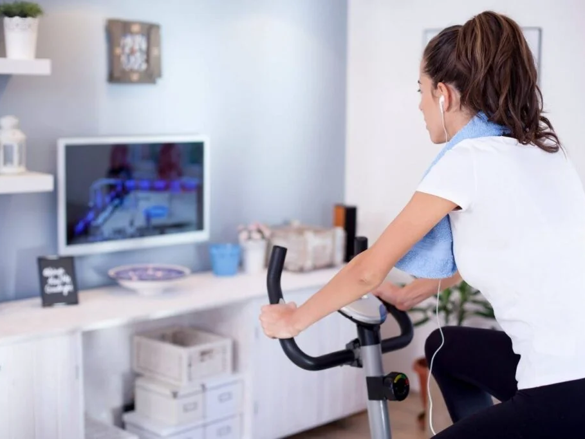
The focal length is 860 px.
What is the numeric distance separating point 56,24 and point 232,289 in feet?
3.94

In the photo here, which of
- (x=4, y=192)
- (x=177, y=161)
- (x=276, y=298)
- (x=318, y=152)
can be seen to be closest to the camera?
(x=276, y=298)

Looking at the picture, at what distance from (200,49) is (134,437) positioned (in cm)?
162

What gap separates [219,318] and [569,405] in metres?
2.02

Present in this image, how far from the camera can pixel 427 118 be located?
1.90m

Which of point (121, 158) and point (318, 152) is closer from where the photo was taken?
point (121, 158)

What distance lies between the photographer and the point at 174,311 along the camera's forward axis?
3.09 metres

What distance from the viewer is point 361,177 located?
14.4 feet

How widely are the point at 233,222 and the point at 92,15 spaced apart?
112 centimetres

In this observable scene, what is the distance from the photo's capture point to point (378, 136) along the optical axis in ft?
14.1

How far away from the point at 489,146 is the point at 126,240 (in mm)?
2022

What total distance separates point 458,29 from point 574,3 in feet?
6.41

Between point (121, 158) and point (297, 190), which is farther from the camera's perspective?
point (297, 190)

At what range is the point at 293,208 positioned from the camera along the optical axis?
418 centimetres

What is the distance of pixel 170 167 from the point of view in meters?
3.55

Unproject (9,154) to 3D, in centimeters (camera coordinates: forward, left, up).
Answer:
(300, 98, 22)

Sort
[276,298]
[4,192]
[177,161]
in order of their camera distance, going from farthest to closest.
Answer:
[177,161] > [4,192] > [276,298]

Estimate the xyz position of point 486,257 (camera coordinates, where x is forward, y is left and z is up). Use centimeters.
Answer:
(174, -39, -8)

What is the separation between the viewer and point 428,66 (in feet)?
6.06

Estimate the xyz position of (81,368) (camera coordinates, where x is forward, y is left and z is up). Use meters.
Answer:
(2.85, 0.70, -0.49)

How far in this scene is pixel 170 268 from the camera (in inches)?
137

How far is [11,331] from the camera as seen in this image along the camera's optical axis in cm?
274

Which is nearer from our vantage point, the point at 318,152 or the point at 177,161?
the point at 177,161
